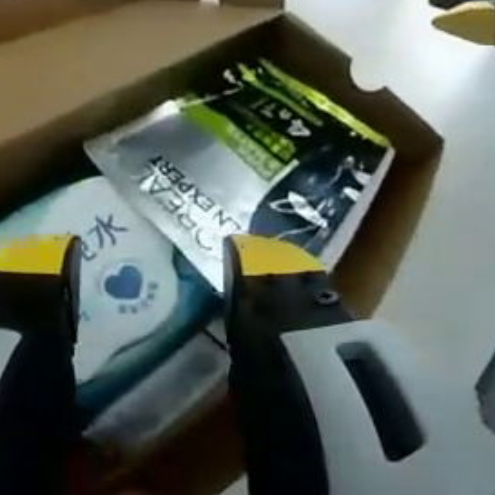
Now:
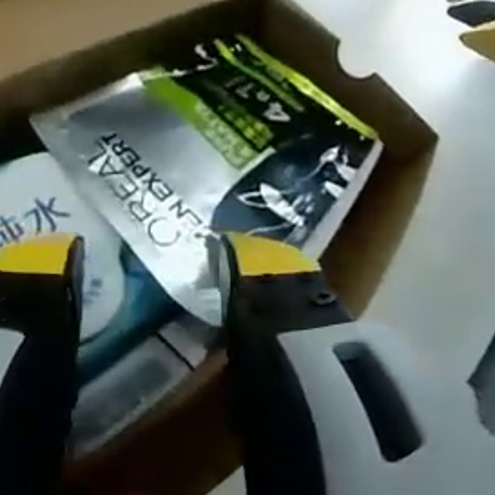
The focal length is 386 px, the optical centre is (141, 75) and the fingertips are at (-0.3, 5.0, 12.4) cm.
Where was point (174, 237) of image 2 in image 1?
[217, 242]
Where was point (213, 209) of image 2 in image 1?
[249, 216]
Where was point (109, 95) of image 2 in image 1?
[151, 121]
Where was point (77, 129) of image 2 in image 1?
[125, 153]
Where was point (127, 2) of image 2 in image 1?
[156, 33]
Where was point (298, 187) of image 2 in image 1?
[321, 193]
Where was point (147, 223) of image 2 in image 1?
[195, 232]
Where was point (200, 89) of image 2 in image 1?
[229, 112]
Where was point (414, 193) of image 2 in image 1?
[423, 193]
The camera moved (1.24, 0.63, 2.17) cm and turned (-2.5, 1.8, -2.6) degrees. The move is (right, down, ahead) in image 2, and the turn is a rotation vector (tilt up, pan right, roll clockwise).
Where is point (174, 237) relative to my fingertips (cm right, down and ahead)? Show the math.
In image 1: (217, 242)
Lens distortion: too large to triangulate
Depth by eye ≈ 13.3 cm
Right of the camera ≈ 1.2 cm
Down from the camera ≈ 6.0 cm
Offset = (right, down, depth) - fingertips = (1.2, 6.0, 13.3) - (-0.3, 5.0, 12.4) = (1.5, 1.0, 0.9) cm
Would closing now pinch that exact spot? maybe
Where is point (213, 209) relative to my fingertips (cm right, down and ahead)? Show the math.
In image 1: (249, 216)
Lens distortion: too large to triangulate
Depth by eye ≈ 14.6 cm
Right of the camera ≈ 2.8 cm
Down from the camera ≈ 5.4 cm
Offset = (right, down, depth) - fingertips = (2.8, 5.4, 14.6) - (-0.3, 5.0, 12.4) = (3.1, 0.4, 2.2) cm
Would closing now pinch that exact spot? no
